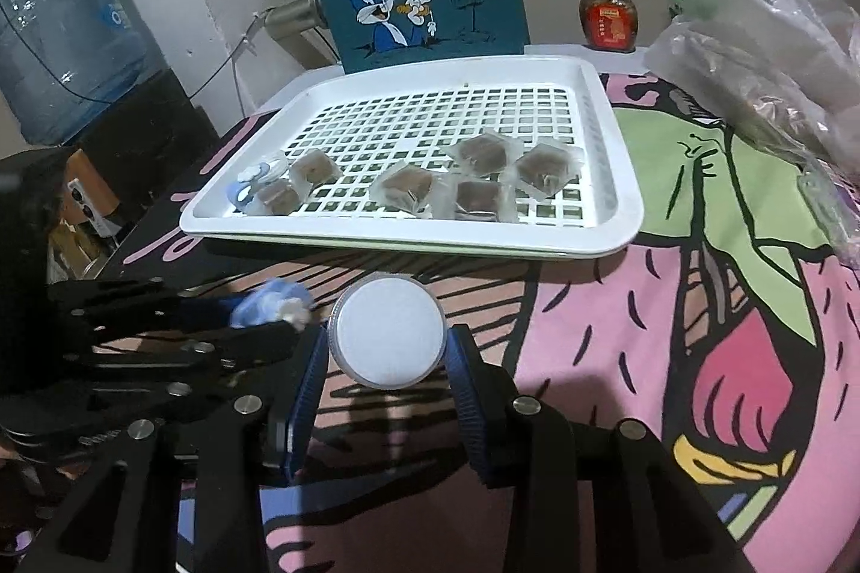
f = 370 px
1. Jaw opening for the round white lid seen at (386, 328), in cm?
4.0 centimetres
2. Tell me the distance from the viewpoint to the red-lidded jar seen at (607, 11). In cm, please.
33.7 centimetres
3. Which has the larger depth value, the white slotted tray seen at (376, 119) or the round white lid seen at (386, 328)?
the white slotted tray
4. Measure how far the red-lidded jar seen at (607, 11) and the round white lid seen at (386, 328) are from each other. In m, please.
0.475 metres
